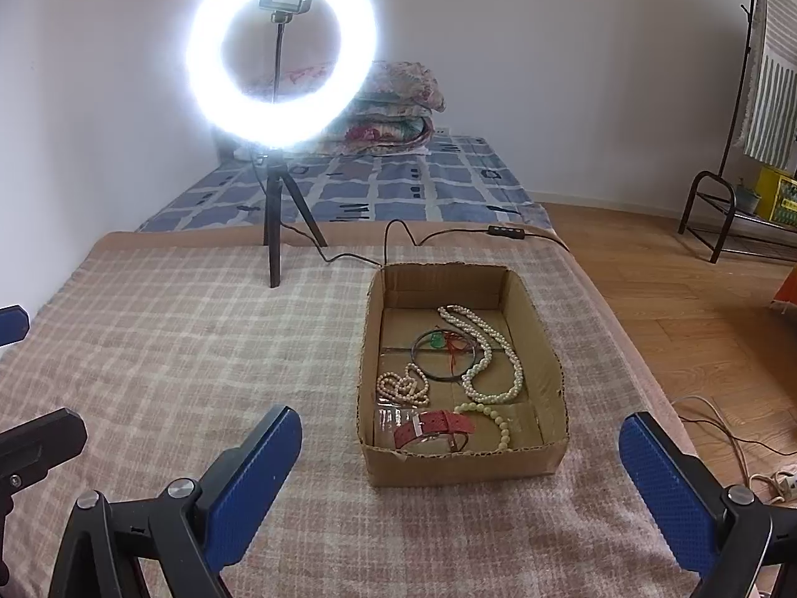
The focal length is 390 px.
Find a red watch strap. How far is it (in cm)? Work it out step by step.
Position in the image: (441, 422)
Opposite edges: (393, 433), (467, 417)
Size in the image = sqrt((467 - 393)^2 + (433 - 417)^2) = 76 px
Physical size ≈ 6.0 cm
Depth = focal length * physical size / size in the image = 390 * 6.0 / 76 = 30.8 cm
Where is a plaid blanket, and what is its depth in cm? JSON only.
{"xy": [170, 348], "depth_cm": 38.1}
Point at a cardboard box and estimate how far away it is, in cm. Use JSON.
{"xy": [407, 294], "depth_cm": 47.9}
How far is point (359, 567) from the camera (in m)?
0.23
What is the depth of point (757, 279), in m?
1.45
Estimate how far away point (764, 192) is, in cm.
151.1
